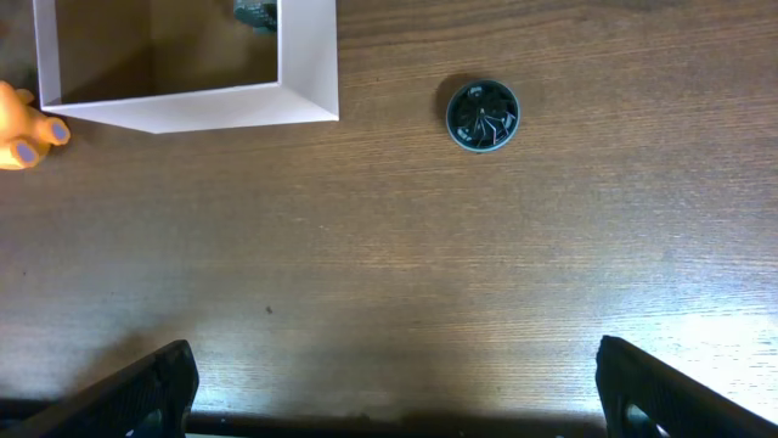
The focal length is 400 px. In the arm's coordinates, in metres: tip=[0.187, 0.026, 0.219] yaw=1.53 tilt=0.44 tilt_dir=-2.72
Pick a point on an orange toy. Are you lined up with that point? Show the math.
Orange toy: pixel (33, 132)
Where the gripper would land: (445, 251)
Offset right in the image ≈ -0.379 m
Offset up in the image ≈ 0.105 m
Image right, in the arm's axes = (cos(yaw), sin(yaw)) = (cos(1.53), sin(1.53)) = (0.041, 0.999)
Image up, in the arm's axes = (-sin(yaw), cos(yaw)) = (-0.999, 0.041)
Move = offset right × image right + offset up × image up = -0.379 × (0.041, 0.999) + 0.105 × (-0.999, 0.041) = (-0.120, -0.374) m
Target = tip + move = (0.187, 0.026) + (-0.120, -0.374) = (0.067, -0.348) m
Length of the move = √((-0.120)² + (-0.374)²) = 0.393 m
Lined up (within 0.02 m)? 0.393 ≥ 0.02, so no
